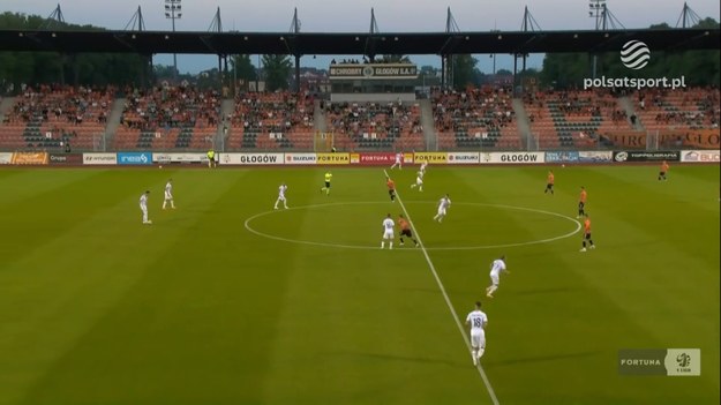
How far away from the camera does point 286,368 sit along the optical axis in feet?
49.7

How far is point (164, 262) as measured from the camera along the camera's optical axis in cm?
2503

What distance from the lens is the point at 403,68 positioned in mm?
77562

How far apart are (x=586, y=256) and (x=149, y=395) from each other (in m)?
17.1

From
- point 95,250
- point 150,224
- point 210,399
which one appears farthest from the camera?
point 150,224

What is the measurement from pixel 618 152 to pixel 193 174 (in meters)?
36.6

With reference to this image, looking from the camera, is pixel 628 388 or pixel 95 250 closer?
pixel 628 388

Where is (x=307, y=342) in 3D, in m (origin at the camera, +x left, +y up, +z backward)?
(1.24, -3.26, -16.84)

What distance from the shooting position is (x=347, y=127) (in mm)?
71312

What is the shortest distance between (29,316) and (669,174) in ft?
152

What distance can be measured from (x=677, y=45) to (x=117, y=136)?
52586 mm

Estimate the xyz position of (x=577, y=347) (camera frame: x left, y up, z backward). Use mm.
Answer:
(-4894, -3280, -16297)

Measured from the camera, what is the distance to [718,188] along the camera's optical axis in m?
3.23

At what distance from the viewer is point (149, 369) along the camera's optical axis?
1501cm

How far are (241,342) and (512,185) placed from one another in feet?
112

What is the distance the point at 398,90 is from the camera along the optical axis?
258 ft

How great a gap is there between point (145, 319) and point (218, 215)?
1723cm

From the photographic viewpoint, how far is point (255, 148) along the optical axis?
6694 centimetres

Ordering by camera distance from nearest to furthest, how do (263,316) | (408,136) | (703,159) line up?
(263,316)
(703,159)
(408,136)

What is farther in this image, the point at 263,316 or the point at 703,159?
the point at 703,159

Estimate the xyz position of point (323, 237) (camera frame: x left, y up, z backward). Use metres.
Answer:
(1.52, -1.42, -29.69)

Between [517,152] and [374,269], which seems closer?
[374,269]

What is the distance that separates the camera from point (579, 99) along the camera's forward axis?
74.9 meters
